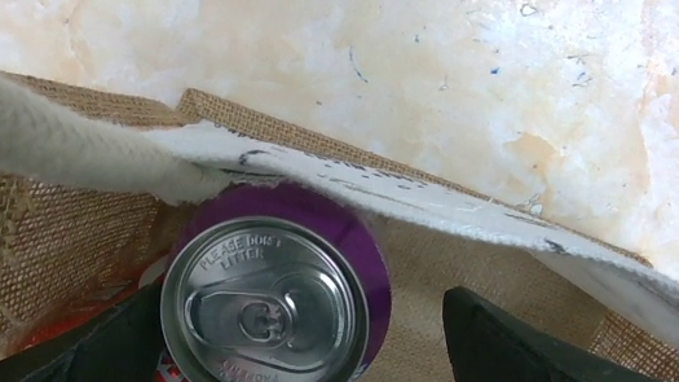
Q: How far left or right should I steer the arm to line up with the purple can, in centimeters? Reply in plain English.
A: The side-to-side move that centers the gripper on the purple can is 0.7 cm left.
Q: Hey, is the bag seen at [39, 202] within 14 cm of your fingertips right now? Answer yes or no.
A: yes
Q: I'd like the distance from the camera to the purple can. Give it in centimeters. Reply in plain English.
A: The distance between the camera and the purple can comes out to 12.0 cm.
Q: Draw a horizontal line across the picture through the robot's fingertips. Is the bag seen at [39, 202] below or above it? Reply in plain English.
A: The bag seen at [39, 202] appears above the robot's fingertips in the picture.
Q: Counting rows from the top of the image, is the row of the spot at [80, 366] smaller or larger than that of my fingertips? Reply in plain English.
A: The row number is larger for the spot at [80, 366].
